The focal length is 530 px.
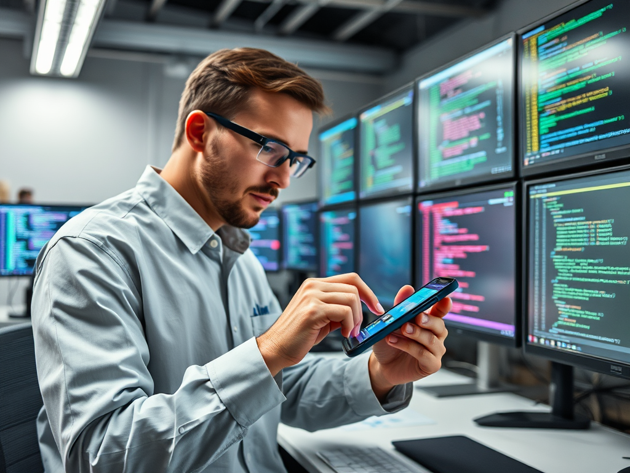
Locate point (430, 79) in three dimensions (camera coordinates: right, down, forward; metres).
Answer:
(0.33, -0.44, 1.50)

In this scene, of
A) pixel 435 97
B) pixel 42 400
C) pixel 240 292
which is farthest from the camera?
pixel 435 97

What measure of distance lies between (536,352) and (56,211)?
2.41 metres

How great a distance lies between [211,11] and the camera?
4.07 meters

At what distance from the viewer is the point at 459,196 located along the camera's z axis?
1.35m

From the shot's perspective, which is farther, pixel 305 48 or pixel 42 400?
pixel 305 48

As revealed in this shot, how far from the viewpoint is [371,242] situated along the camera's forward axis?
1.81 m

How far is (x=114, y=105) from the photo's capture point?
4.02 meters

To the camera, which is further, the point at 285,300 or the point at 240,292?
the point at 285,300

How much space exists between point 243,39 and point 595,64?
3.12 m

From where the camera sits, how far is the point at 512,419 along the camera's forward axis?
3.92 feet

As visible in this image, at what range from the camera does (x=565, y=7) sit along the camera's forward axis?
40.7 inches

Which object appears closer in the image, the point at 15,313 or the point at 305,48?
the point at 15,313

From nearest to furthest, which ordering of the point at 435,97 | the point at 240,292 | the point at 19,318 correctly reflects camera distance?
1. the point at 240,292
2. the point at 435,97
3. the point at 19,318

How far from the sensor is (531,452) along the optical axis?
3.33 ft

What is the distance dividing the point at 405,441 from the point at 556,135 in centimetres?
68

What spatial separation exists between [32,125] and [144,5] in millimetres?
1200

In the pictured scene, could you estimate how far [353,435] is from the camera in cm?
114

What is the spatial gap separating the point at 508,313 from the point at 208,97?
31.4 inches

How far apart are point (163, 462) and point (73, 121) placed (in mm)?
3754

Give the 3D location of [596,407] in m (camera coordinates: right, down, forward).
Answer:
(0.67, 0.40, 1.26)

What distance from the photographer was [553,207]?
1069 millimetres

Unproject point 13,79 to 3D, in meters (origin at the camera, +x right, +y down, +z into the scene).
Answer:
(-2.15, -1.12, 3.80)
